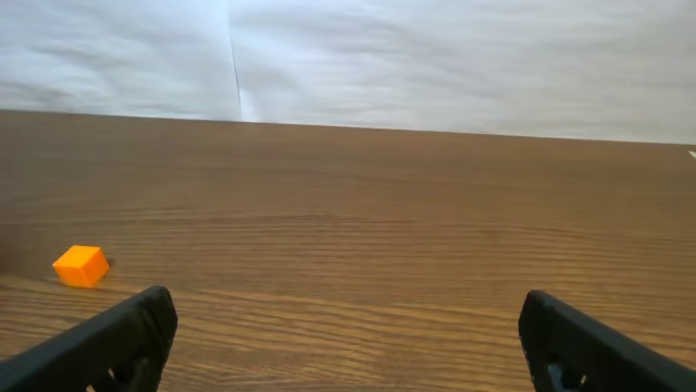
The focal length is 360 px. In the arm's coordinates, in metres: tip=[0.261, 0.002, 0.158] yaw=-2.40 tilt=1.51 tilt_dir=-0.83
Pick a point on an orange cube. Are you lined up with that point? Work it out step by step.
Orange cube: at (81, 265)
Spot straight below the gripper: below the image
Offset right in the image: about -0.236 m
Offset up in the image: about 0.160 m
Image right, in the arm's axes = (cos(yaw), sin(yaw)) = (cos(-2.40), sin(-2.40)) = (-0.737, -0.675)
Image up, in the arm's axes = (-sin(yaw), cos(yaw)) = (0.675, -0.737)
Move = offset right * image right + offset up * image up = -0.236 * (-0.737, -0.675) + 0.160 * (0.675, -0.737) = (0.282, 0.041) m
Goal = tip + move = (0.261, 0.002) + (0.282, 0.041) = (0.543, 0.043) m
Length of the move = sqrt(0.282^2 + 0.041^2) = 0.285 m
Lined up (within 0.02 m)? 0.285 >= 0.02, so no
